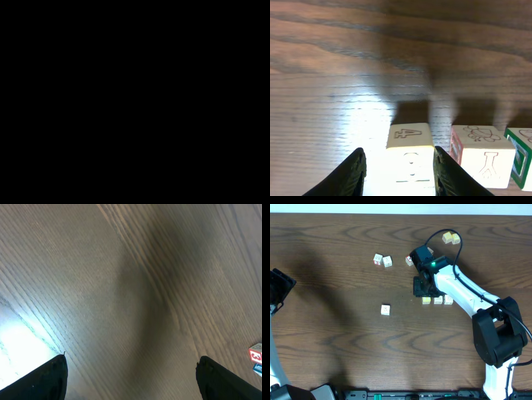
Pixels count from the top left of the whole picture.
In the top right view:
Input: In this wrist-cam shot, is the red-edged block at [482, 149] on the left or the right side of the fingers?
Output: right
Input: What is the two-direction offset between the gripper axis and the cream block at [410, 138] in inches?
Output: 0.4 to the right / 0.0 up
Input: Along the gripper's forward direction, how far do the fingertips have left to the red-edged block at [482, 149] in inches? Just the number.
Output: 0.4
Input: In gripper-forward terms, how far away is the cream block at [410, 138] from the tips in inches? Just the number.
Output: 0.8
